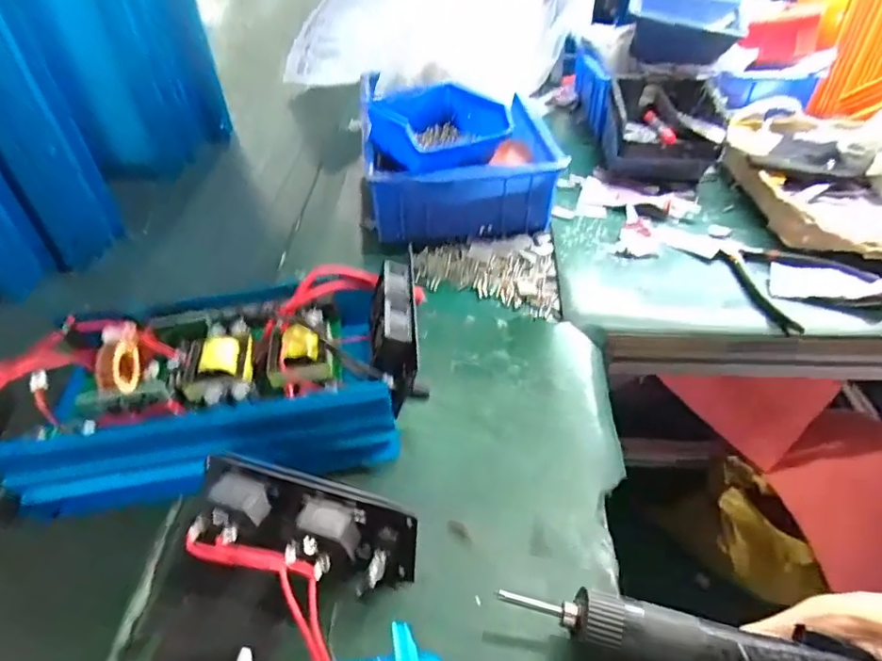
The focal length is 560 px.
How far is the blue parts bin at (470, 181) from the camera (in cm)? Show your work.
Edge pixels: (362, 159), (570, 159)
Real span ≈ 23.3 cm
Apparent span = 570 - 362 = 208 px
Depth = focal length × real span / apparent span = 560 × 23.3 / 208 = 62.7 cm
